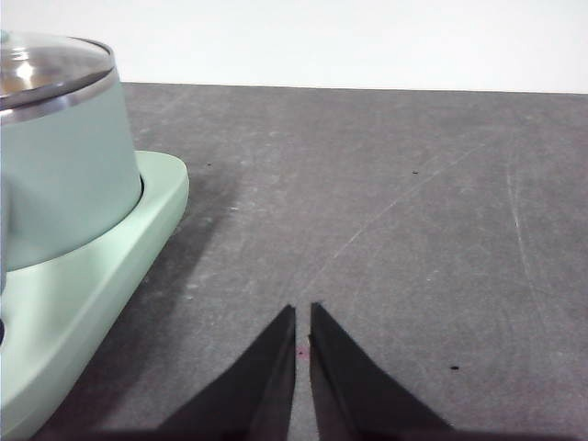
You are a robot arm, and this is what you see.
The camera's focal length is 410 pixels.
[request] Can you see whether the pot at (63, 175) or the point at (151, 145) is farther from the camera?
[reply] the point at (151, 145)
[request] What distance is the point at (548, 390) from the camera at (cm)?
[reply] 23.3 cm
[request] Tell me the distance from the viewpoint to the point at (435, 359). [cm]
[reply] 25.0 cm
